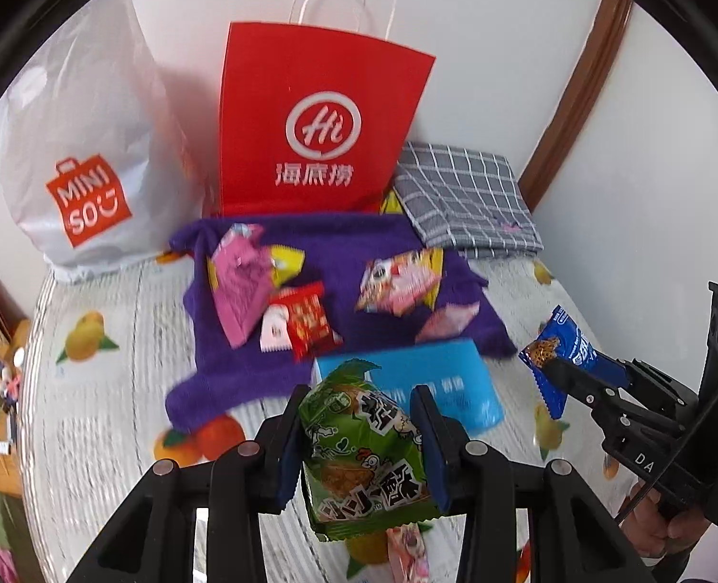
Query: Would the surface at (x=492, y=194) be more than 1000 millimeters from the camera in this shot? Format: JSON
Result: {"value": false}
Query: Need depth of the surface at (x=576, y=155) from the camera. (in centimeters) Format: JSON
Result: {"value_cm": 51.1}
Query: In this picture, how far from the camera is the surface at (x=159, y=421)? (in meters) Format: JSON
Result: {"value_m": 0.191}
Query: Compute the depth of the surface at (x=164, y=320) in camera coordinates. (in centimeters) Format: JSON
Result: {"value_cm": 25.5}
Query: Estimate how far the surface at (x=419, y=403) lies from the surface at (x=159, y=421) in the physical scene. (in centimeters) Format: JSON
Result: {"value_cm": 22.4}
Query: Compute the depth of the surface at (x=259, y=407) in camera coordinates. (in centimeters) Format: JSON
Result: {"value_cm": 23.1}
